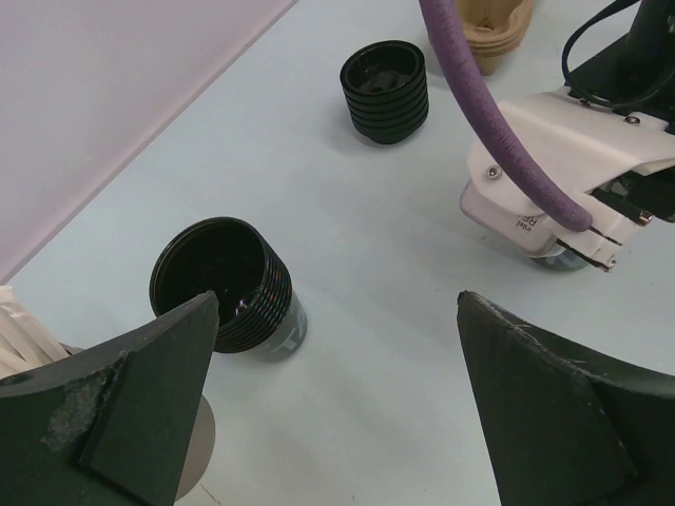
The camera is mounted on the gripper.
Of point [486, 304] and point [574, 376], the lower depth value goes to point [574, 376].
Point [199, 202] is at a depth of 0.502 meters.
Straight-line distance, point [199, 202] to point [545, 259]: 0.387 meters.
